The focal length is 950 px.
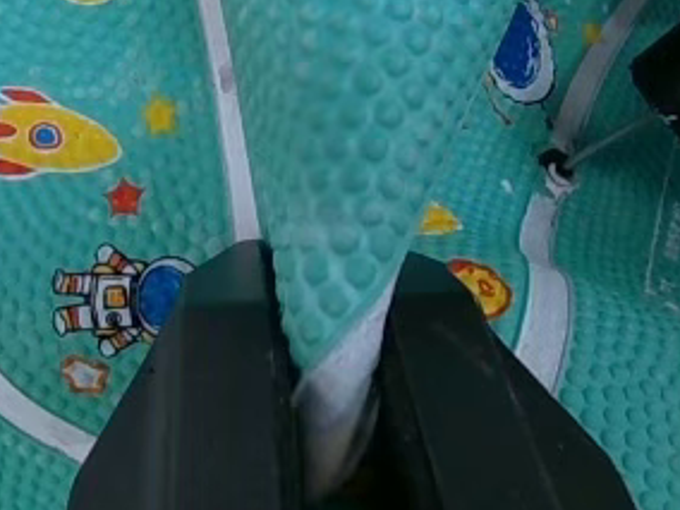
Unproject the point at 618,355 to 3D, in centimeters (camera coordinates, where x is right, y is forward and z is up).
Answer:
(3.2, 11.5, -1.1)

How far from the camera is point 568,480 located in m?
0.067

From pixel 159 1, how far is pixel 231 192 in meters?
0.028

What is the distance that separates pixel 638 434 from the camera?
10.9 cm

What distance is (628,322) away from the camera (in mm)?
122

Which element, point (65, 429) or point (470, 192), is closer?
point (65, 429)

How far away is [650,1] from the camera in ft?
0.521

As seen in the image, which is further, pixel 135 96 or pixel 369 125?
pixel 135 96

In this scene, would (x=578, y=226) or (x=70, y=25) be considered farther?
(x=578, y=226)

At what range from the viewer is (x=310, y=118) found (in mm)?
75

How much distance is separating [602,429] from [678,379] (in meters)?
0.017

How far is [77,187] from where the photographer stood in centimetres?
10.9

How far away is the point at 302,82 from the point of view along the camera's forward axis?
0.250 ft

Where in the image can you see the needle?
[587, 154]

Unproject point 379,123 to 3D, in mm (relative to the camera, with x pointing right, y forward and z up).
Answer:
(3, 73, 10)

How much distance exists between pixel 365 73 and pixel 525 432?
0.029m

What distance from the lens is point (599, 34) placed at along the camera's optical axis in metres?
0.157
